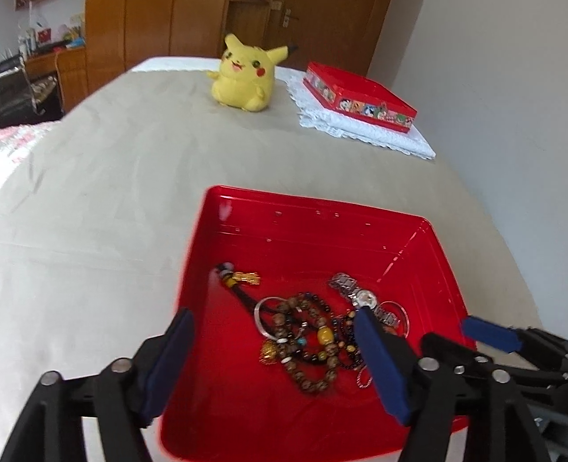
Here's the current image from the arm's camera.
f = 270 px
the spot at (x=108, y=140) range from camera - 375 mm
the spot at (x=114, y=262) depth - 239 mm
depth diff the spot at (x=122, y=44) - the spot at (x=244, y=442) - 1212 mm
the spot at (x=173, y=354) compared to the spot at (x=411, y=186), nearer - the spot at (x=173, y=354)
